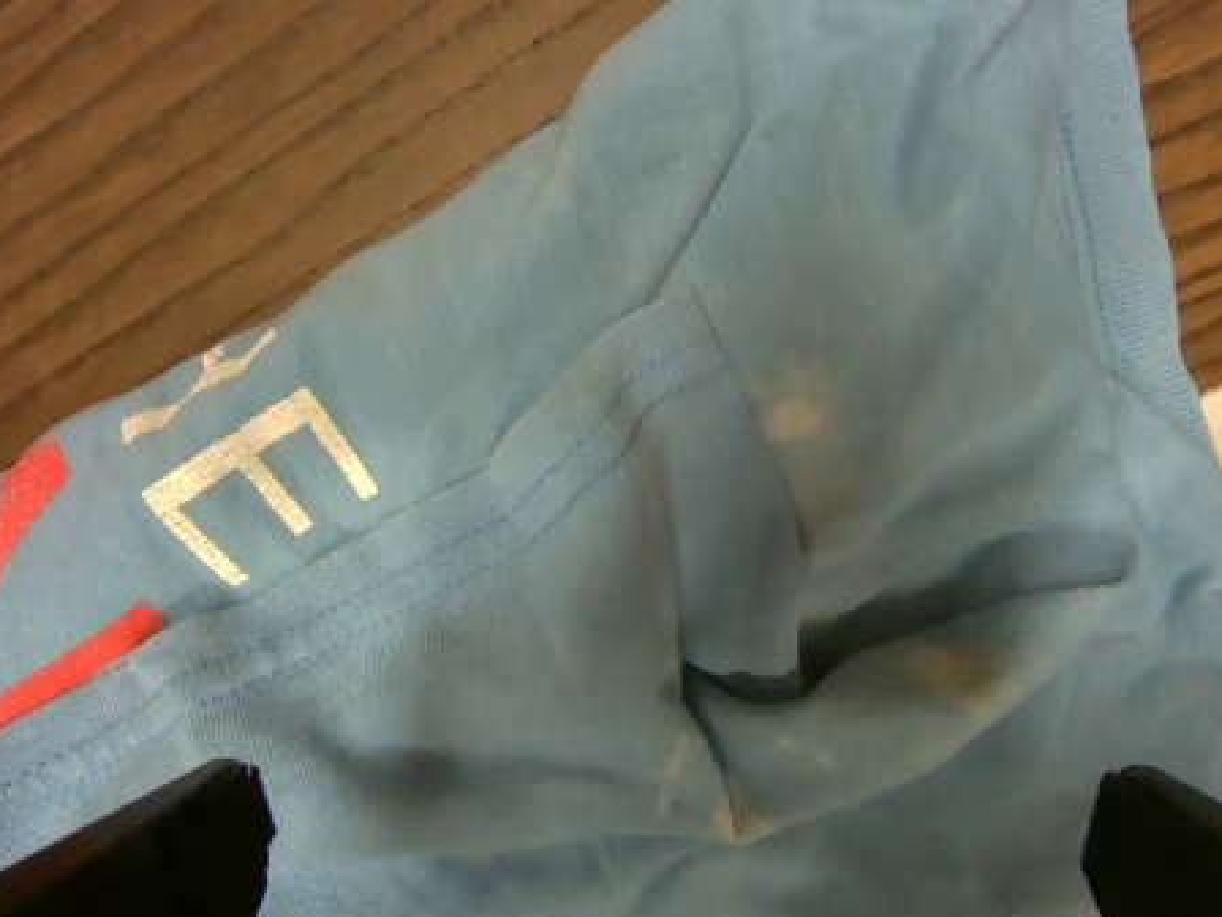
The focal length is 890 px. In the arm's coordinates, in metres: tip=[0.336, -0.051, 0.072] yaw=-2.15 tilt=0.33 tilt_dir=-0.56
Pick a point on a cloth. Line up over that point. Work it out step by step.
Cloth: at (681, 553)
Where the gripper would land: (681, 649)
Gap right in the picture ≈ 0.000 m
Gap up in the picture ≈ 0.017 m
Picture right, in the arm's axes = (cos(yaw), sin(yaw)) = (cos(-2.15), sin(-2.15)) = (-0.547, -0.837)
Picture up, in the arm's axes = (-sin(yaw), cos(yaw)) = (0.837, -0.547)
Move = gap right × picture right + gap up × picture up = 0.000 × (-0.547, -0.837) + 0.017 × (0.837, -0.547) = (0.014, -0.009) m
Goal = tip + move = (0.336, -0.051) + (0.014, -0.009) = (0.350, -0.060) m
Length of the move = √(0.014² + (-0.009)²) = 0.017 m
Already lined up (within 0.02 m)? 0.017 < 0.02, so yes
